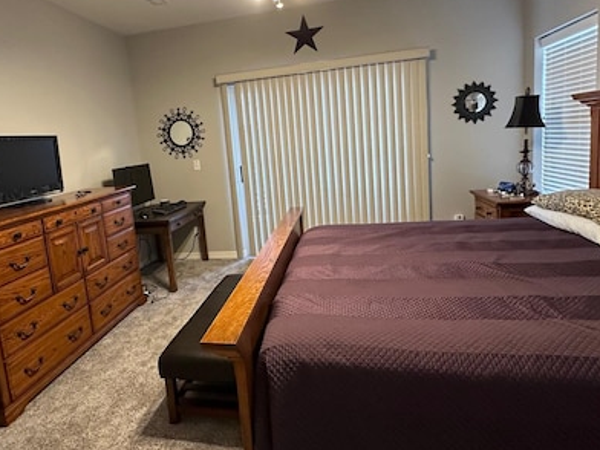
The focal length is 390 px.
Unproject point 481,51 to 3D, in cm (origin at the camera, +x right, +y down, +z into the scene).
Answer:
(169, -169, 393)

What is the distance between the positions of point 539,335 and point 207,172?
3.72 metres

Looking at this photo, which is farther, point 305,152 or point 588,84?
point 305,152

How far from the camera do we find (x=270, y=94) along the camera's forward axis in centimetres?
420

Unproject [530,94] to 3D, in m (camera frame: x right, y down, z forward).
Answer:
(2.08, -1.24, 3.89)

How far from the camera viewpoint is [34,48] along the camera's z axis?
111 inches

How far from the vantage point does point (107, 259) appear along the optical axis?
2.89 m

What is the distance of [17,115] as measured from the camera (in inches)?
105

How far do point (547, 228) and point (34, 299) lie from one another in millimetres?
3025

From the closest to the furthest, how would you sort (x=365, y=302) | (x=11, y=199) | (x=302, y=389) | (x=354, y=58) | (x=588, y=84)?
(x=302, y=389)
(x=365, y=302)
(x=11, y=199)
(x=588, y=84)
(x=354, y=58)

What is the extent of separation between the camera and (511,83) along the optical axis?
3988mm

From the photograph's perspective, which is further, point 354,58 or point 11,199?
point 354,58

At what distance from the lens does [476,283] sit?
5.84 ft

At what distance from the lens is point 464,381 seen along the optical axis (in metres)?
1.25

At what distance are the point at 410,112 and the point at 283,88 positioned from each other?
133cm

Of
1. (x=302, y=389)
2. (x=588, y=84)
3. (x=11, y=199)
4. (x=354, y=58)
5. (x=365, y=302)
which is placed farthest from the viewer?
(x=354, y=58)

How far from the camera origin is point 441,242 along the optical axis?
2.33 m

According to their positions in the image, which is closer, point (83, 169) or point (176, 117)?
point (83, 169)

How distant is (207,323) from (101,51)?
3216 mm

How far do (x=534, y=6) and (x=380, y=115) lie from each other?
5.10 ft

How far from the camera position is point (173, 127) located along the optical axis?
4.36 m

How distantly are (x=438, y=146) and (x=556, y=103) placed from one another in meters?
0.99

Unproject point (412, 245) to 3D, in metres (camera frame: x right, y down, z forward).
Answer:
(0.60, 0.10, 2.31)
